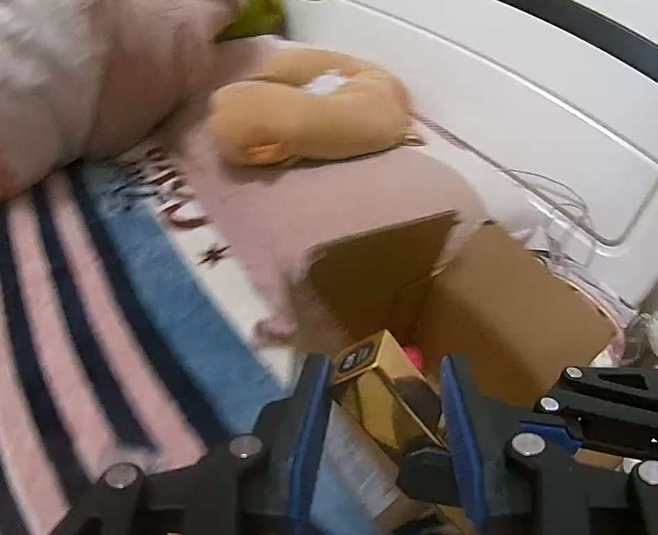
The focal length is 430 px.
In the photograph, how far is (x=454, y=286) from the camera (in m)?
0.353

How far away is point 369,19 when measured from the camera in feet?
2.575

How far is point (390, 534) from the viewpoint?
29.5 cm

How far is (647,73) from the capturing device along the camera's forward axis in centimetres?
45.8

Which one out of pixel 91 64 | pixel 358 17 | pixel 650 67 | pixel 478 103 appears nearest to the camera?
pixel 91 64

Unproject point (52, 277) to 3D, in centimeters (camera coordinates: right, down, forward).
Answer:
(-31.5, 1.4, 40.8)

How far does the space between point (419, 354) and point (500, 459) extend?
33.1cm

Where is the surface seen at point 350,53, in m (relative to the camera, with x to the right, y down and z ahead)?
(0.036, -0.463, 0.840)

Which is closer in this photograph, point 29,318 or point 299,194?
point 29,318

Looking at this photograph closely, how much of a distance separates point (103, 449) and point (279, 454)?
297 millimetres

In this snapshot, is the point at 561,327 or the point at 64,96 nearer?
the point at 561,327

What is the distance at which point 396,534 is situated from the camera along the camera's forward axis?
0.296 m

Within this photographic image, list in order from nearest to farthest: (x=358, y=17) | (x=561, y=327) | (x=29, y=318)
1. (x=561, y=327)
2. (x=29, y=318)
3. (x=358, y=17)

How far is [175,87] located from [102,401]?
448 millimetres

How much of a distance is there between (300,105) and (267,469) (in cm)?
49.9

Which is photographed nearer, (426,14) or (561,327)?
(561,327)

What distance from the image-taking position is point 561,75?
558 mm

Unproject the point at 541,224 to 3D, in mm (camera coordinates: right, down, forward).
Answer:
(334, -67, 609)

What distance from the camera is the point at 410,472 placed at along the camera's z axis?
0.107 meters

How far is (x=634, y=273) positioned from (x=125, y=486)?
0.705 metres

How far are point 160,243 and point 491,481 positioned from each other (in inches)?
19.32

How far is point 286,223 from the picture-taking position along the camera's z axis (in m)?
0.468

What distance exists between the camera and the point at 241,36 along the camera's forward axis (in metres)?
0.762
